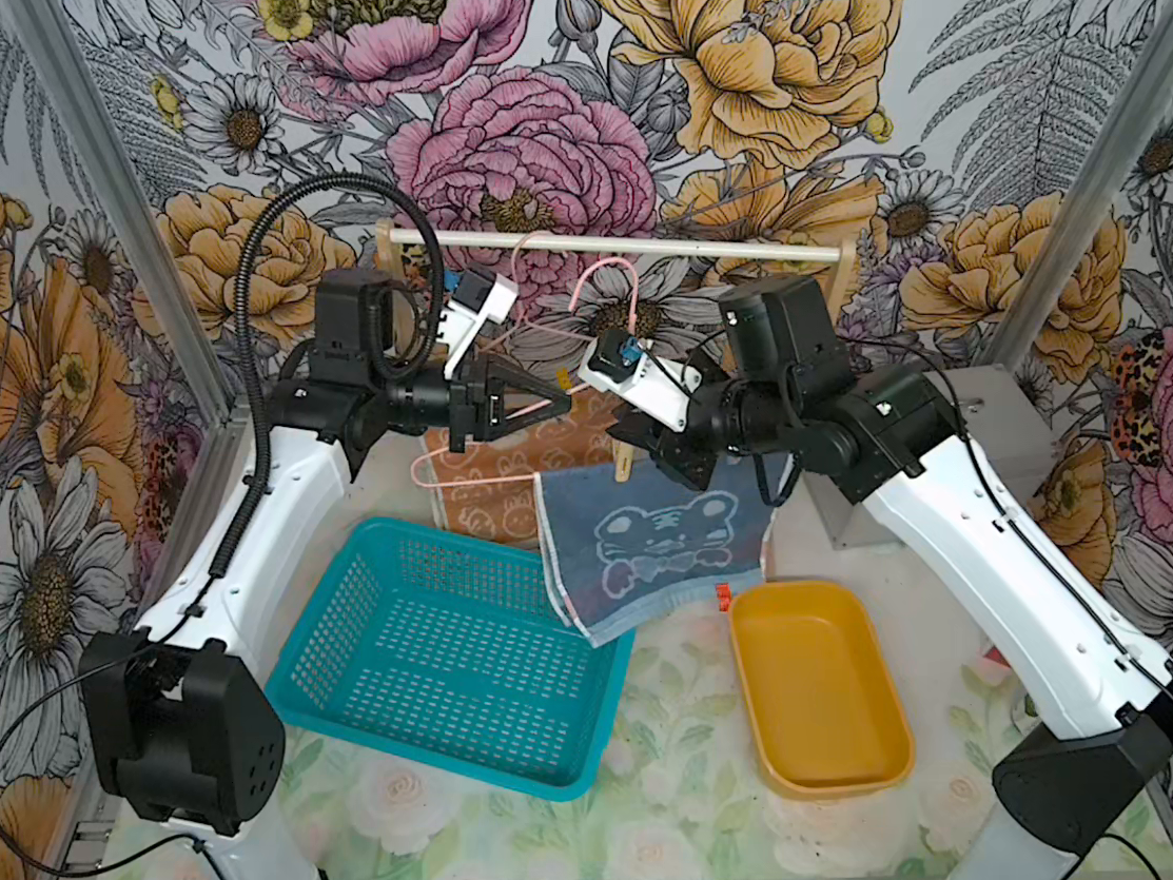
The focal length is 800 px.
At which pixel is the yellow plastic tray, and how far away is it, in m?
(821, 692), 0.915 m
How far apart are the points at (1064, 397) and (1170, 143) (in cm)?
32.4
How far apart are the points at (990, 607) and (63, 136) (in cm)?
102.6
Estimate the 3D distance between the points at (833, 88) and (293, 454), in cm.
74.4
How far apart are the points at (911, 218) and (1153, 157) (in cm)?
25.9
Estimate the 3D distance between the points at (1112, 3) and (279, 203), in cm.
89.0
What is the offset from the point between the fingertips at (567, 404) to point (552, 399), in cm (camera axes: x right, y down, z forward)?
-1.3, -0.3, -0.7
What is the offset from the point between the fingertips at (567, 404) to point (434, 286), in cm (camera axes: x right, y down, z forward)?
-10.6, -8.9, -6.1
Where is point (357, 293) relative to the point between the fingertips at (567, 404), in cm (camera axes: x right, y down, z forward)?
-16.1, -7.8, -8.5
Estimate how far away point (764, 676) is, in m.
0.937
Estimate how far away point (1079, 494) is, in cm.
105.3
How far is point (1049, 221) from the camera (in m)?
1.047
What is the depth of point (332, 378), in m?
0.641
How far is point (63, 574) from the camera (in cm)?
89.4
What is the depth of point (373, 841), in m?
0.827
